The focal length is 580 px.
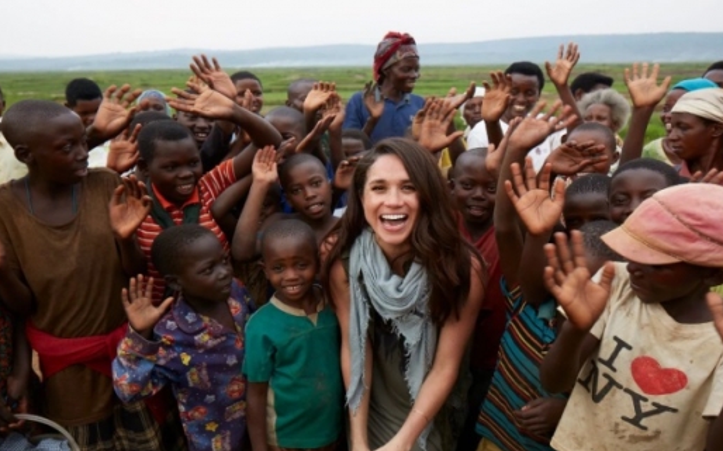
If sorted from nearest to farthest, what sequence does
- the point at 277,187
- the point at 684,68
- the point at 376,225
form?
the point at 376,225, the point at 277,187, the point at 684,68

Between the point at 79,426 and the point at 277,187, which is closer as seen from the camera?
the point at 79,426

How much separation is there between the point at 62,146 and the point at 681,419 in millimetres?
2718

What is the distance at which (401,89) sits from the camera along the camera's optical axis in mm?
5492

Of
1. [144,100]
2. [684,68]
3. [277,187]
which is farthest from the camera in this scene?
[684,68]

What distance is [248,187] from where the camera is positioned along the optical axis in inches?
137

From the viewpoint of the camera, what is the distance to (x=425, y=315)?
251 centimetres

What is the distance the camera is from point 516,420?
7.85ft

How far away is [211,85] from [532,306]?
8.23 feet

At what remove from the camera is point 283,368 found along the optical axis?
104 inches

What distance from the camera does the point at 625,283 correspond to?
206 cm

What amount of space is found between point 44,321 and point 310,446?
140 cm

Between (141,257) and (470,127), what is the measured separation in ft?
14.7

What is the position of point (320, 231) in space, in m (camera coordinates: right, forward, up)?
(-0.25, 3.44, -0.03)

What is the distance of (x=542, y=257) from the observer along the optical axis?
2.17m

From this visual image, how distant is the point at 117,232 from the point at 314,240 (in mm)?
939

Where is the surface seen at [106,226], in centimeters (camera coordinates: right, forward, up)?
(-124, 277, -1)

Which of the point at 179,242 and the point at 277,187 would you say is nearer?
the point at 179,242

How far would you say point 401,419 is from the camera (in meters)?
2.66

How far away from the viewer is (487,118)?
11.4 feet

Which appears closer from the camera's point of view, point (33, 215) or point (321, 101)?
point (33, 215)

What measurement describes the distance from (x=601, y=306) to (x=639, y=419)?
0.47 m

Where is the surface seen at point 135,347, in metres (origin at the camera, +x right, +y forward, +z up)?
(-1.01, 2.56, -0.55)
